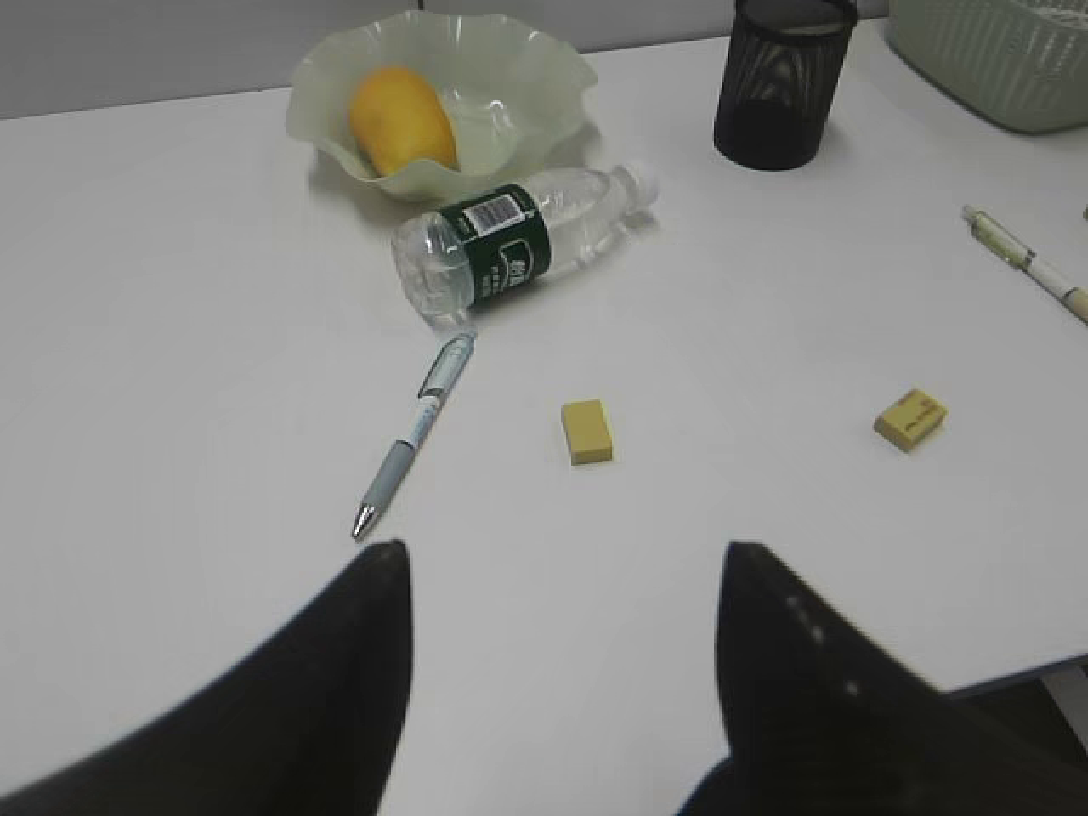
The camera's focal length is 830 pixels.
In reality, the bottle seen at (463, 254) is 0.054 m wide.
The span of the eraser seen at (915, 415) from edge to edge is 0.022 m.
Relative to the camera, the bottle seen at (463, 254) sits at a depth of 0.465 m.
